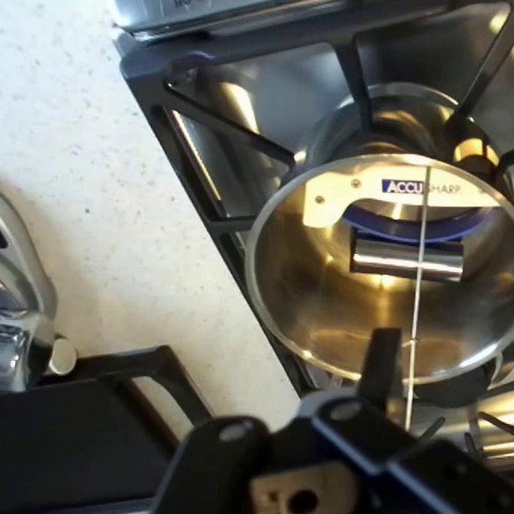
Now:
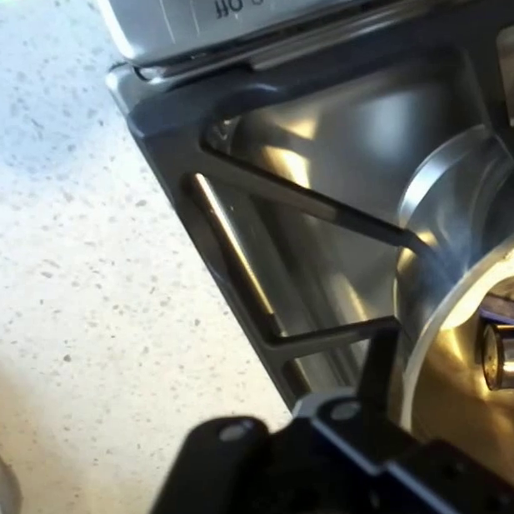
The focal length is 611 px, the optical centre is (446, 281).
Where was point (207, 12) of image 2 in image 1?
[168, 3]
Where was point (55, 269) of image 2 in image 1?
[80, 150]
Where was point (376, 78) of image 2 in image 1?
[290, 50]
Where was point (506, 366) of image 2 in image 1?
[356, 257]
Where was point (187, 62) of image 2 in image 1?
[160, 30]
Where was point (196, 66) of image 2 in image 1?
[165, 33]
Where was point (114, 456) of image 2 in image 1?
[118, 282]
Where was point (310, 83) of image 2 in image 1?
[233, 55]
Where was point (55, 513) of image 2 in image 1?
[79, 314]
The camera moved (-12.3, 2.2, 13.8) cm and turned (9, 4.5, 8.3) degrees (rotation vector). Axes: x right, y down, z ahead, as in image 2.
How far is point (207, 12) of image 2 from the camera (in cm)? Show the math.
Same point in image 1: (168, 3)
Lens distortion: small
Corrected for the turn = (168, 3) rotated by (-9, -4.5, -8.3) degrees = (94, 148)
Parallax in y = 148 - 12 = 136 px
Pixels from centre = 148 - 281 = -133 px
Depth = (focal length · move down - pixels from centre · move ahead) / parallax = (611 · 2.2 - (-133) · 13.8) / 136 = (1344.2 - (-1835.4)) / 136 = 3179.6 / 136 = 23.4 cm
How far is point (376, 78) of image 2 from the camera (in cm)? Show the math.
Same point in image 1: (290, 50)
Lens distortion: small
Corrected for the turn = (290, 50) rotated by (-9, -4.5, -8.3) degrees = (221, 177)
Parallax in x = 221 - 376 = -155 px
Pixels from centre = 221 - 446 = -225 px
Depth = (focal length · move right - pixels from centre · move ahead) / parallax = (611 · (-12.3) - (-225) · 13.8) / (-155) = (-7515.3 - (-3105)) / (-155) = -4410.3 / (-155) = 28.5 cm
